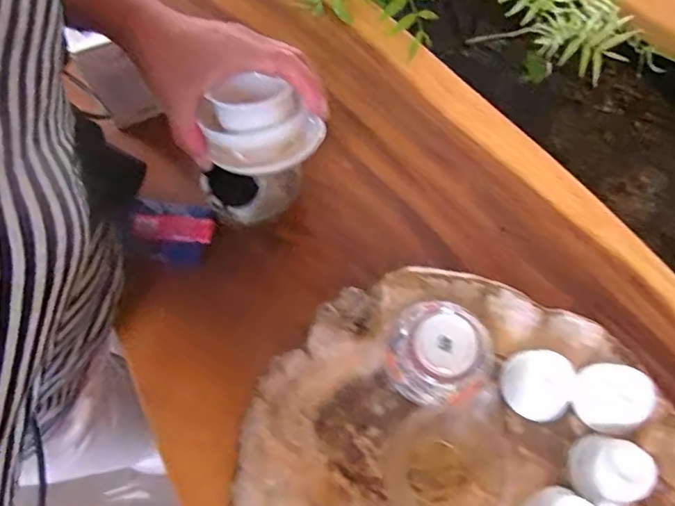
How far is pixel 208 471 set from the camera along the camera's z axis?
0.477m

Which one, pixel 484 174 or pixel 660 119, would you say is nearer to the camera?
pixel 484 174

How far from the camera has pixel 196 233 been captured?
0.537 m

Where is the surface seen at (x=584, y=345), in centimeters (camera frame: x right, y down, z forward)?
(20.1, 7.5, 45.3)

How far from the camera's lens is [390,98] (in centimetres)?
62.9

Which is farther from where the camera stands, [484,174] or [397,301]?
[484,174]

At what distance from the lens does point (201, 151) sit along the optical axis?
40.3 centimetres

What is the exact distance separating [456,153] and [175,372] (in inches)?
14.20

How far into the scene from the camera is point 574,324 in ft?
1.499

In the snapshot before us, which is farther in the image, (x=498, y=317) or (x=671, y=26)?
(x=671, y=26)

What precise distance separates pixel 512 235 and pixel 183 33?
13.88 inches

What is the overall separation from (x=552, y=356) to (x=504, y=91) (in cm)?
46.9

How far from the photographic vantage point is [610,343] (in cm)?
45.1

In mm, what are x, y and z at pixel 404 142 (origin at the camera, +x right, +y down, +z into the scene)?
(73, -120, 606)

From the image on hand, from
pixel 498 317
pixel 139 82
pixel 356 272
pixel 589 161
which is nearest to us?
pixel 498 317

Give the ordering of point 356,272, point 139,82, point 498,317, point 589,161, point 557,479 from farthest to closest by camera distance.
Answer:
point 589,161 > point 139,82 > point 356,272 > point 498,317 > point 557,479

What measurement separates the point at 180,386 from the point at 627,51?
0.669 m

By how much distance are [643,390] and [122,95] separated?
57.1cm

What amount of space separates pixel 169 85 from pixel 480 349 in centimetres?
29.5

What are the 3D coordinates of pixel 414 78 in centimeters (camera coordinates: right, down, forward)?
(8.8, -20.0, 63.9)

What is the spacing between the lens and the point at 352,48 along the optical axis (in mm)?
665

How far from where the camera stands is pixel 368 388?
44.6 centimetres

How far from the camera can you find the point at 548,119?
2.461 ft
